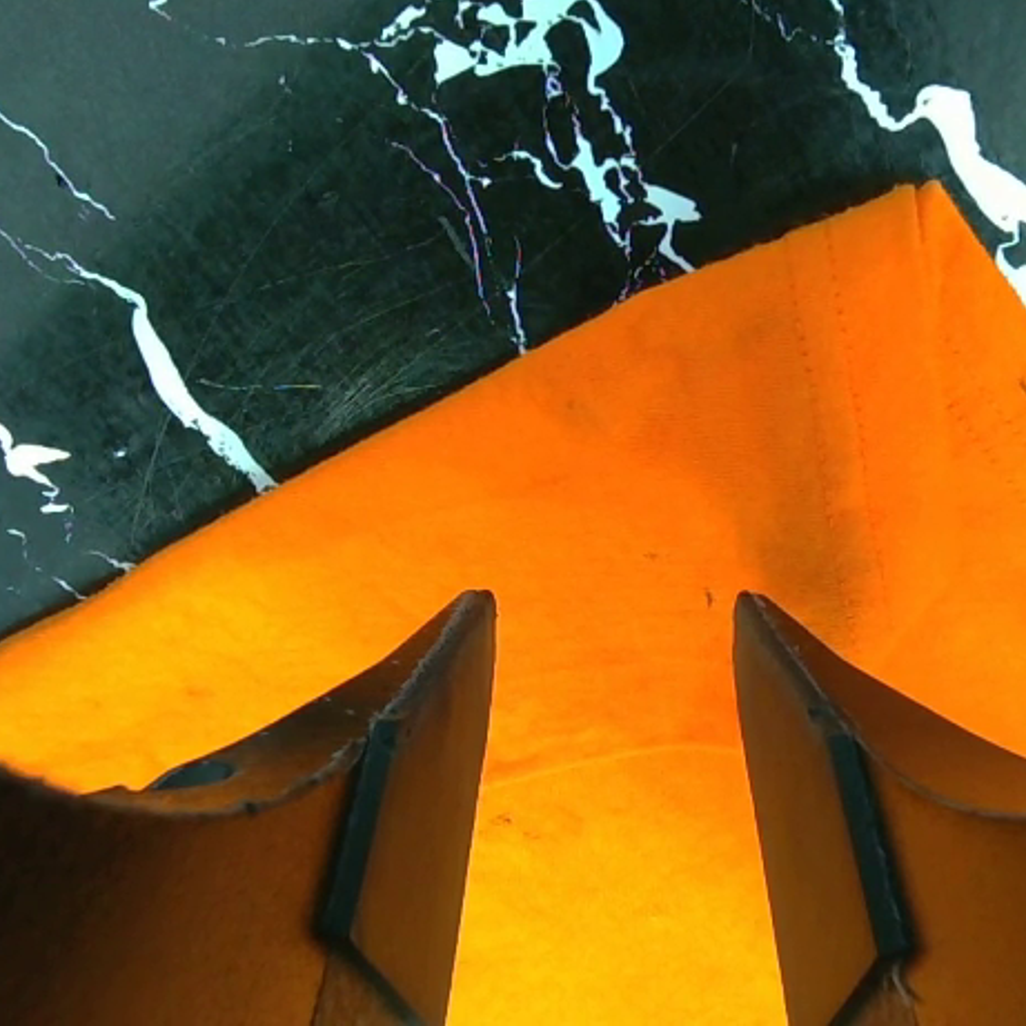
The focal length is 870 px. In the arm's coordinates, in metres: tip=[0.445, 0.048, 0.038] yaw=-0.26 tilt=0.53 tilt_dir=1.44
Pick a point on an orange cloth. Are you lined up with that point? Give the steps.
Orange cloth: pixel (831, 423)
Spot straight below the gripper: (620, 563)
Gap right in the picture: about 0.038 m
Gap up in the picture: about 0.030 m
Picture right, in the arm's axes = (cos(yaw), sin(yaw)) = (cos(-0.26), sin(-0.26)) = (0.966, -0.257)
Picture up, in the arm's axes = (-sin(yaw), cos(yaw)) = (0.257, 0.966)
Move = gap right * picture right + gap up * picture up = 0.038 * (0.966, -0.257) + 0.030 * (0.257, 0.966) = (0.044, 0.019) m
Target = tip + move = (0.445, 0.048) + (0.044, 0.019) = (0.489, 0.067) m
Length of the move = sqrt(0.044^2 + 0.019^2) = 0.048 m
Lined up (within 0.02 m)? 0.048 >= 0.02, so no
